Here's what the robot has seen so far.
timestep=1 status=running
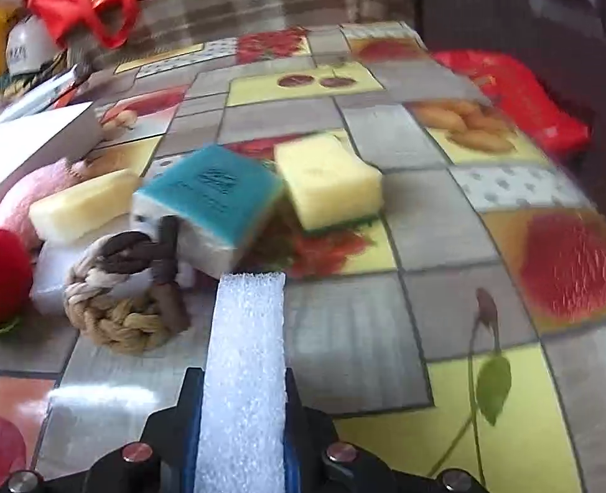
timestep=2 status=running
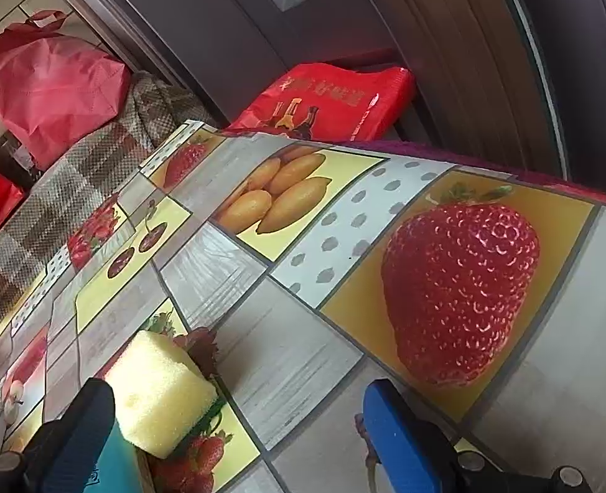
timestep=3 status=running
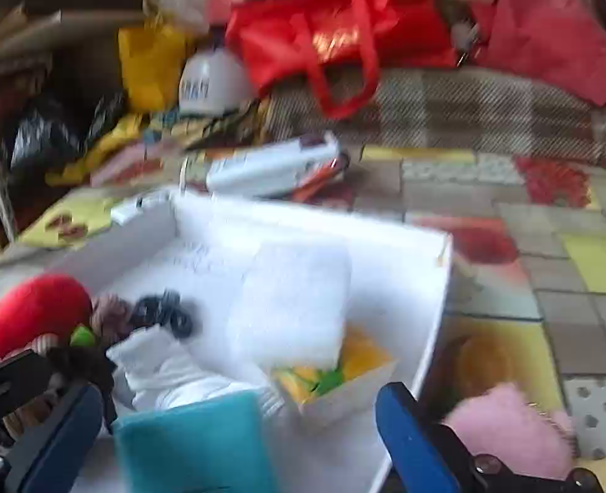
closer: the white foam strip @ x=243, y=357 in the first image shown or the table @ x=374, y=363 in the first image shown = The white foam strip.
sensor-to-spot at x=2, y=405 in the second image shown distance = 0.309 meters.
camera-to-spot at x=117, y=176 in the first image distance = 0.191 meters.
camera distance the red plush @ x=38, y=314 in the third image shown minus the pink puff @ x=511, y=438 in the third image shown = 0.054 meters.
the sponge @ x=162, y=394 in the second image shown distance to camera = 0.144 meters.
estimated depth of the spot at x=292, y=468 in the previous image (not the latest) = 0.122 meters.
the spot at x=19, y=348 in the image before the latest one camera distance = 0.395 meters.
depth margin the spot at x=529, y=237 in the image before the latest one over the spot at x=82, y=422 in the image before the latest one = 0.053 meters.
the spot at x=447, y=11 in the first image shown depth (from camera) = 0.638 meters.
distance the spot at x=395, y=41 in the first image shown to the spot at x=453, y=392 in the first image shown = 0.504 meters.
